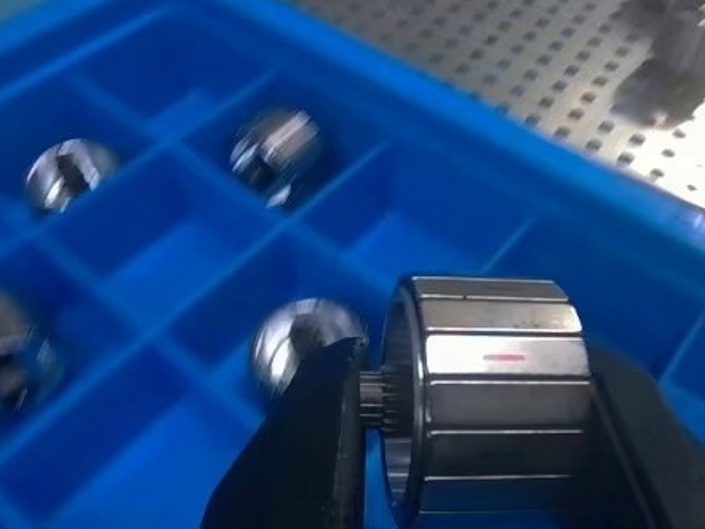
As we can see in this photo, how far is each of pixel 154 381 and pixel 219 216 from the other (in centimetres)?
6.4

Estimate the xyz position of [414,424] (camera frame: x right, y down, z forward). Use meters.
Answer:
(0.008, 0.020, 0.075)

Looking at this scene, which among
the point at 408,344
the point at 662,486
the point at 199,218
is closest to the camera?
the point at 662,486

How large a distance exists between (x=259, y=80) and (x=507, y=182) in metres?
0.099

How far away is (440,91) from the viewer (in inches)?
7.84

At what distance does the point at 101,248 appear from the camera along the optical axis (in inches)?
8.16

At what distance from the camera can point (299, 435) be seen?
70mm

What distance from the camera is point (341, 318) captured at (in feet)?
0.585

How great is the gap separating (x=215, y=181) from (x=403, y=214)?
6.6 centimetres

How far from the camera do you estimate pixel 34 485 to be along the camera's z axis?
154 millimetres

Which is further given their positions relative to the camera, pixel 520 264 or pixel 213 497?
pixel 520 264

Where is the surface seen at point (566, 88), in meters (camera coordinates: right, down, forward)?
(0.103, -0.084, 0.300)

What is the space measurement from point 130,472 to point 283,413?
0.370 feet

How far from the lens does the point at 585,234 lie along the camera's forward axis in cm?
17.6

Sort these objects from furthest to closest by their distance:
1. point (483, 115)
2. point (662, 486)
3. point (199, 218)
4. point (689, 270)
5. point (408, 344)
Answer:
point (199, 218)
point (483, 115)
point (689, 270)
point (408, 344)
point (662, 486)

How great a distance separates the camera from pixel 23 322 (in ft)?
0.570

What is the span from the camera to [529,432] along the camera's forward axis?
7.3 cm

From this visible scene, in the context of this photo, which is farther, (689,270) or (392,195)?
(392,195)

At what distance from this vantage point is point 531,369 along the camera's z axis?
75 mm

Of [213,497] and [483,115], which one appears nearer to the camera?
[213,497]

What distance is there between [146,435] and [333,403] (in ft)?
0.381

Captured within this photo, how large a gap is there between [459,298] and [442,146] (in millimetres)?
120

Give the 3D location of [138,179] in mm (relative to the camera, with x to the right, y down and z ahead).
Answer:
(-69, -27, 208)
